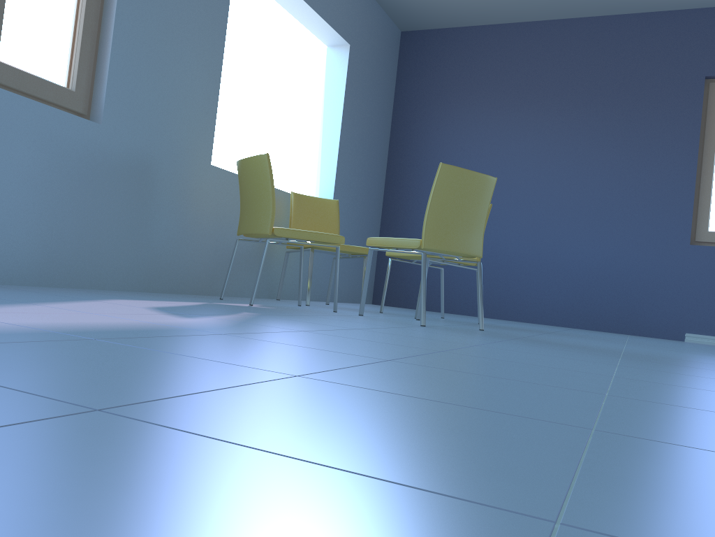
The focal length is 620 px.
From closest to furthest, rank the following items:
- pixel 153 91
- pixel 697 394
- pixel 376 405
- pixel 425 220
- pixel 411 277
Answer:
pixel 376 405
pixel 697 394
pixel 425 220
pixel 153 91
pixel 411 277

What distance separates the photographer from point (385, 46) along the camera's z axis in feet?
17.6

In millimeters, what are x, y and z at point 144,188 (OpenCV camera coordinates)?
(-1009, -379, 2938)

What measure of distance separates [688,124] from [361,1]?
2.66 meters

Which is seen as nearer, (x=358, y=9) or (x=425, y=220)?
(x=425, y=220)

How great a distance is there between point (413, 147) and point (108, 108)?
325 cm

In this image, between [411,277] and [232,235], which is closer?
[232,235]

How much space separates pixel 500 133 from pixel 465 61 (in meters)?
0.73

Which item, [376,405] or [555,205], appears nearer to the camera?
[376,405]

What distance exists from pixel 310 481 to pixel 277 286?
372 cm

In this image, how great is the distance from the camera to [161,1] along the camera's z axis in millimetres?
2934

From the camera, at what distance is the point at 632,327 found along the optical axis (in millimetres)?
4686

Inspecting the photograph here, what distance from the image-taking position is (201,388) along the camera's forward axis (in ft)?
2.29

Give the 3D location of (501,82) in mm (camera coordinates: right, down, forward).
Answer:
(1220, -1568, 5238)

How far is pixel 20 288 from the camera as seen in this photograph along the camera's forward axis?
2224 mm

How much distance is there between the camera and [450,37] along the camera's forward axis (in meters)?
5.46

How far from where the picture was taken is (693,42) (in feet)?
15.3

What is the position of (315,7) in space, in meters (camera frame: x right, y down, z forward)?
(-0.28, -1.78, 4.24)

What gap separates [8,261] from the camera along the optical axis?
91.9 inches

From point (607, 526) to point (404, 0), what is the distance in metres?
5.22

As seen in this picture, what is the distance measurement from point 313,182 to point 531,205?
1.79 meters

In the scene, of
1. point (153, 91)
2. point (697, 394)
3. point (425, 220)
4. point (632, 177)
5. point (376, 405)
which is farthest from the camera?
point (632, 177)

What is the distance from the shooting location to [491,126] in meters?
5.25
